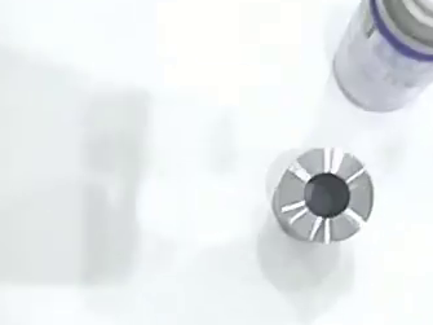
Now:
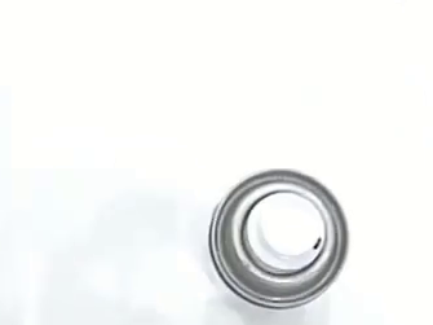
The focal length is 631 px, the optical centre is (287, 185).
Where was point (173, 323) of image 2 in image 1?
[288, 107]
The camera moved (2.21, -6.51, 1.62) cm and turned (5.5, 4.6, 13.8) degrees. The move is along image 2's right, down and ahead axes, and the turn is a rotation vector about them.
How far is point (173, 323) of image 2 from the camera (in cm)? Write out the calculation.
Same point in image 1: (288, 107)
Lens distortion: small
Without the rotation = (288, 107) rotated by (-5.5, -4.6, -13.8) degrees = (226, 175)
Disparity in y = 175 - 323 = -148 px
Pixels from centre = 175 - 185 = -10 px
Depth = (focal length · move down - pixels from centre · move ahead) / disparity = (631 · (-6.51) - (-10) · 1.62) / (-148) = (-4107.81 - (-16.2)) / (-148) = -4091.61 / (-148) = 27.6 cm
